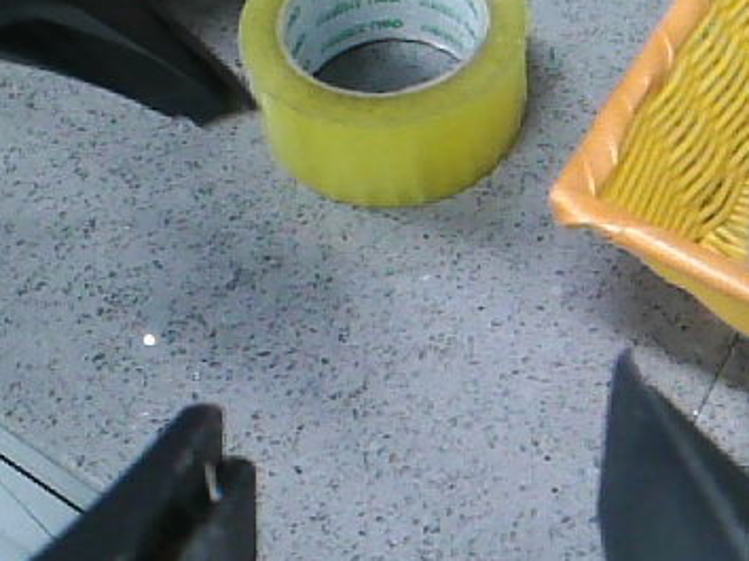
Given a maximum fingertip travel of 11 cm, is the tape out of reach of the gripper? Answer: yep
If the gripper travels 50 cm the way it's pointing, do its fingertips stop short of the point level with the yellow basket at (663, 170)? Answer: nope
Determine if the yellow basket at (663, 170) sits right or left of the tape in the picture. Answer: right
